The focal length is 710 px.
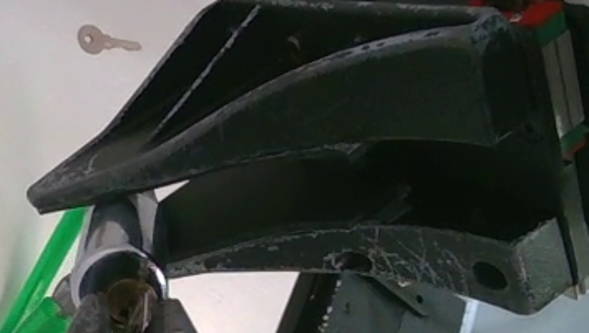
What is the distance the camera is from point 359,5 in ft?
0.517

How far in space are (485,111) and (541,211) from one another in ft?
0.105

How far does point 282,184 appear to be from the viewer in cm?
19.2

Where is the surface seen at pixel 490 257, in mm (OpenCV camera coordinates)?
(38, 19, 154)

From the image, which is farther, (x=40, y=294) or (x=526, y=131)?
(x=40, y=294)

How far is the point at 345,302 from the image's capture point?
0.510m

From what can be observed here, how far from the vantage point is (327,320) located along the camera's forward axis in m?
0.496

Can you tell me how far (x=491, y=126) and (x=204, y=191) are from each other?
0.295 feet

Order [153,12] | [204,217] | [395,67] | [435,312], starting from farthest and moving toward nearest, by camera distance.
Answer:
[435,312]
[153,12]
[204,217]
[395,67]

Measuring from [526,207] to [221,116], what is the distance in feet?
0.215

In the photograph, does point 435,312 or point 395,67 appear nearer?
point 395,67

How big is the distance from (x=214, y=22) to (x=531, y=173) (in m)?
0.090

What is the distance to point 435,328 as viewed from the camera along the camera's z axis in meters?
0.556

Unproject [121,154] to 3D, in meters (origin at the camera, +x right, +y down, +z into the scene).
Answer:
(-0.043, -0.003, 0.176)

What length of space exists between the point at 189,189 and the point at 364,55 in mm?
82

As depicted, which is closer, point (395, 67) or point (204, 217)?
point (395, 67)

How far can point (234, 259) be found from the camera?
0.595ft

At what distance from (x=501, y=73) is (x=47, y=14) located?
1.199 ft

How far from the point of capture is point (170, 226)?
194mm

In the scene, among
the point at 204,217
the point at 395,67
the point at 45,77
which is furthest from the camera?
the point at 45,77

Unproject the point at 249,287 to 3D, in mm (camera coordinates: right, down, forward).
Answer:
(-30, 79, 468)

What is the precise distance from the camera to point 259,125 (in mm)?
159

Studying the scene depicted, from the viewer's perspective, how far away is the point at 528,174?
0.152 meters
